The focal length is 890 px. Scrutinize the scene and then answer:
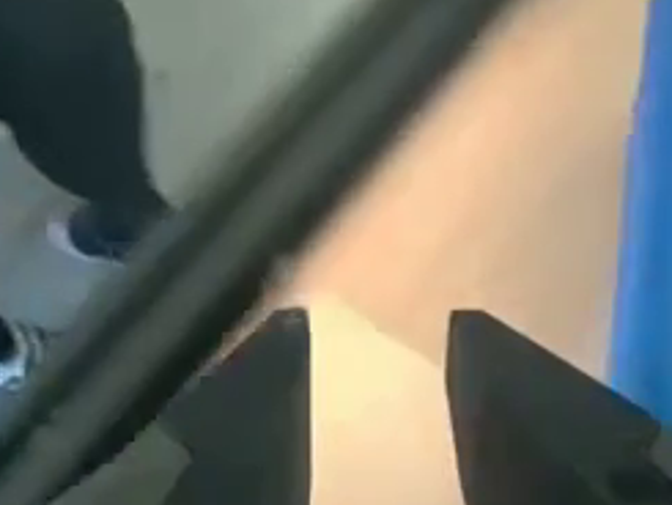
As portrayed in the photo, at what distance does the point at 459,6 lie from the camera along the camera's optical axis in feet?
0.620

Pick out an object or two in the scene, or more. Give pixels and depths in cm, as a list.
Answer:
- black frame rail [253,240]: 16.4 cm

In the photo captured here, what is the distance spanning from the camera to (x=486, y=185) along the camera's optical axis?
0.171m

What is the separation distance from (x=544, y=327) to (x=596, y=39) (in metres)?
0.068

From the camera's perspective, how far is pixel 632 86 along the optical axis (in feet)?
0.589

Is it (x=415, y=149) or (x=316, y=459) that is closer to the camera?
(x=316, y=459)

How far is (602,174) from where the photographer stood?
170mm

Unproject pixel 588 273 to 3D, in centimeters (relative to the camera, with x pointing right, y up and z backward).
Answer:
(4.5, -0.4, -16.0)

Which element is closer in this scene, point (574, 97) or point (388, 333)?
point (388, 333)

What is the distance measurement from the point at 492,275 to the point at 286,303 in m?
0.037

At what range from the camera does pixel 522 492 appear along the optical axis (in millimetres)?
81

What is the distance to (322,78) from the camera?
7.19 inches

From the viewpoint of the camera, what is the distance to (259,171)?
0.172m

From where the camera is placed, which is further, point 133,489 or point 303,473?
point 303,473

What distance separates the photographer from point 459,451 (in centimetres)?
10.1

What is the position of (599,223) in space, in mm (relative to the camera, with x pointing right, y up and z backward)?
(48, 5, -165)

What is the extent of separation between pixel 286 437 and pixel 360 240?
9.4 cm
